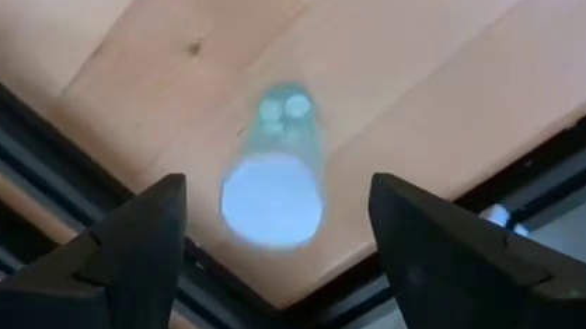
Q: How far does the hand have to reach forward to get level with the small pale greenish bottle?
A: 1.1 centimeters
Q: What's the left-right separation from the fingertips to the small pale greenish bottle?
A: right 0.2 centimeters
